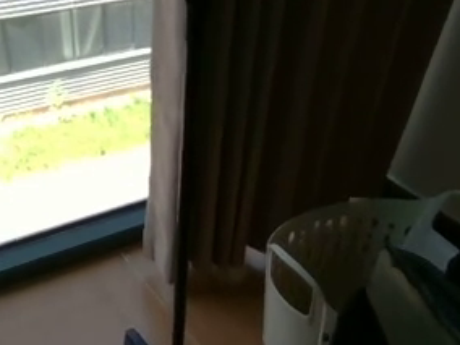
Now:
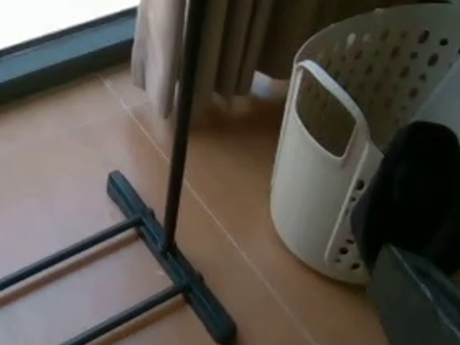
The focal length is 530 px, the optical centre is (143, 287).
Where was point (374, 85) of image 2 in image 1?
[343, 257]
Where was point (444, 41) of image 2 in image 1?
[392, 225]
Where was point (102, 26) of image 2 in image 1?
[123, 213]
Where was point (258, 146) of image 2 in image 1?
[254, 308]
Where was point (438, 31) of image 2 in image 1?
[385, 218]
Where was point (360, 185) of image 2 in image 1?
[326, 338]
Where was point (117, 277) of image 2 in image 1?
out of view
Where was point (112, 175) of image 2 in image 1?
[128, 332]
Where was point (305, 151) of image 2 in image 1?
[282, 311]
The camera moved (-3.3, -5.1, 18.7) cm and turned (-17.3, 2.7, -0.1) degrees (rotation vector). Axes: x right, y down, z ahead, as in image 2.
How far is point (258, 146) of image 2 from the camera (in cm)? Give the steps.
Match in image 1: (254, 308)
Lens distortion: small
Without the rotation = (254, 308) rotated by (17.3, -2.7, 0.1) degrees = (231, 145)
Shift in x = 231 - 258 = -27 px
Pixels from centre = 231 - 143 = 88 px
Depth = (focal length · move right - pixels from centre · move ahead) / shift = (530 · (-3.3) - 88 · 18.7) / (-27) = (-1749 - 1645.6) / (-27) = -3394.6 / (-27) = 125.7 cm
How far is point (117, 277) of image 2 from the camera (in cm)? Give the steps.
Match in image 1: out of view, so can't triangulate
Depth ≈ 106.7 cm
